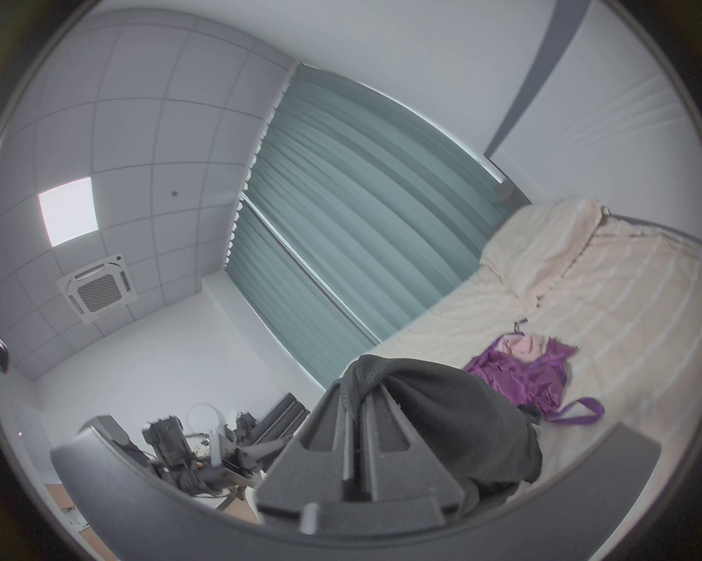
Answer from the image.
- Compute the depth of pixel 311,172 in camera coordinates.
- 1.70 m
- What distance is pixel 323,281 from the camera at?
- 2.08 m
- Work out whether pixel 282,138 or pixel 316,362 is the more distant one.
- pixel 316,362
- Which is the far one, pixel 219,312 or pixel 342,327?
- pixel 219,312
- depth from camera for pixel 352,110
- 1.30 m
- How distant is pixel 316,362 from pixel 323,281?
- 1.35 m
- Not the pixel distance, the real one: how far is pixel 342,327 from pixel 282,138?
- 2.25 m
